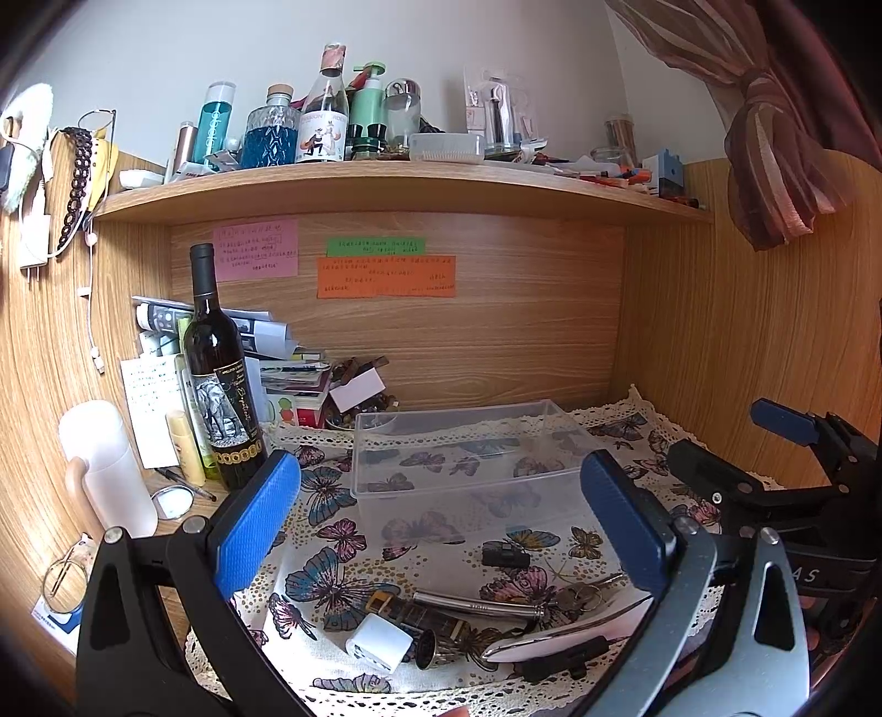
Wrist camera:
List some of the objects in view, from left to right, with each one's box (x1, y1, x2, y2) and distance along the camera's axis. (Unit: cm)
- small round mirror: [152, 485, 194, 520]; 29.0 cm
- yellow tube: [166, 410, 206, 486]; 31.4 cm
- dark wine bottle: [183, 243, 266, 491]; 28.8 cm
- blue liquid bottle: [192, 81, 236, 163]; 27.5 cm
- blue liquid bottle: [239, 84, 300, 169]; 24.9 cm
- white glass bottle: [295, 44, 349, 163]; 25.6 cm
- orange paper note: [318, 255, 456, 298]; 49.5 cm
- green pump bottle: [349, 62, 386, 137]; 34.3 cm
- clear plastic box: [352, 400, 601, 549]; 39.5 cm
- clear plastic box: [410, 133, 485, 164]; 24.1 cm
- silver metal tube: [412, 590, 545, 620]; 20.9 cm
- black plastic clip: [482, 542, 530, 569]; 27.2 cm

